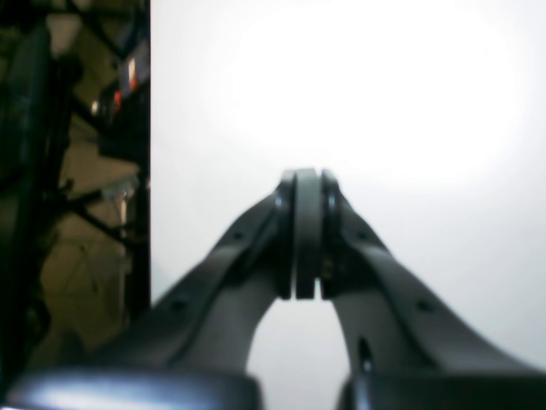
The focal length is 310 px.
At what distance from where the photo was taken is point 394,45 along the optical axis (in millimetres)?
223

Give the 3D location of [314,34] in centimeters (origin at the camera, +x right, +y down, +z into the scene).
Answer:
(3.8, -15.3, 27.7)

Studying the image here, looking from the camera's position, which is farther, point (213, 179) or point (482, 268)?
point (213, 179)

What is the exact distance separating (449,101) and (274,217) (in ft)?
0.545

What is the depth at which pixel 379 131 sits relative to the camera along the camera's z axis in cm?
22.1

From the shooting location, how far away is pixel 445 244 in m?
0.182

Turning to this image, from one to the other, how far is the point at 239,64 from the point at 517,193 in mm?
292

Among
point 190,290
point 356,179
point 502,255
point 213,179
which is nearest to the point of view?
point 190,290

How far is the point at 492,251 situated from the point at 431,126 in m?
0.088

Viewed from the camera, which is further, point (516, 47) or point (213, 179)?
point (213, 179)

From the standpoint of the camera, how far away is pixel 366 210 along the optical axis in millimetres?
220

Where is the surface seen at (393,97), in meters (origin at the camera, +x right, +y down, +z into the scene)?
(0.088, -0.078, 0.217)

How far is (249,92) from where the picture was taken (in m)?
0.325

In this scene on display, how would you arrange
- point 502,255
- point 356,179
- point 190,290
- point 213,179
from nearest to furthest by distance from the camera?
point 190,290, point 502,255, point 356,179, point 213,179

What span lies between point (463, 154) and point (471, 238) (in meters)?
0.053

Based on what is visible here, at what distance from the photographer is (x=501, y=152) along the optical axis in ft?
0.554

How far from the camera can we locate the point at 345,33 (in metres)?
0.254

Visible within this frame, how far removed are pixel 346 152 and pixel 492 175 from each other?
10.1 cm

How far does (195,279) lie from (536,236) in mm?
179

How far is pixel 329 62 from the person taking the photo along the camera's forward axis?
0.855ft

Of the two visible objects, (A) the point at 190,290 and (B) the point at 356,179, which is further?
(B) the point at 356,179

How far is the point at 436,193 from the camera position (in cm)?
19.0

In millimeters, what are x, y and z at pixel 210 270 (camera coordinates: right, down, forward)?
(-14, 15, 73)
